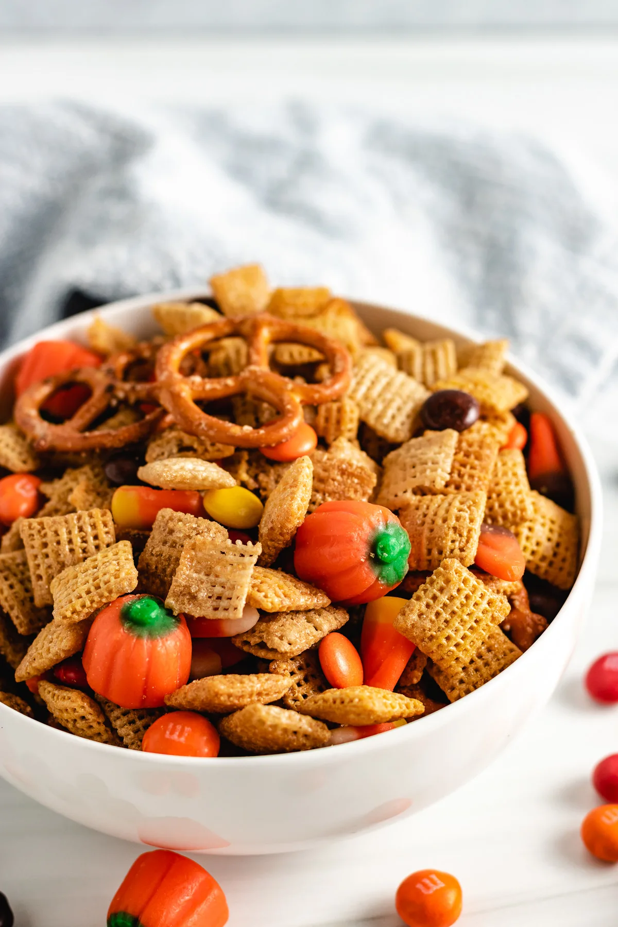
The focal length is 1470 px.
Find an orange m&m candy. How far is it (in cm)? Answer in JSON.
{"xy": [340, 661], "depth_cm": 29.5}
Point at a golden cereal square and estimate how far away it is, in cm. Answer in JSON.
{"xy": [450, 615], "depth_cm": 29.6}
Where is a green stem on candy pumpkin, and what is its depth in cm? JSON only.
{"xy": [390, 553], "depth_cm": 29.7}
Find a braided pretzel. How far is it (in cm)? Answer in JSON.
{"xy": [247, 379], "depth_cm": 33.3}
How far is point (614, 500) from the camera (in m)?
0.400
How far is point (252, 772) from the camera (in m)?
0.275
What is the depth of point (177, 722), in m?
0.285
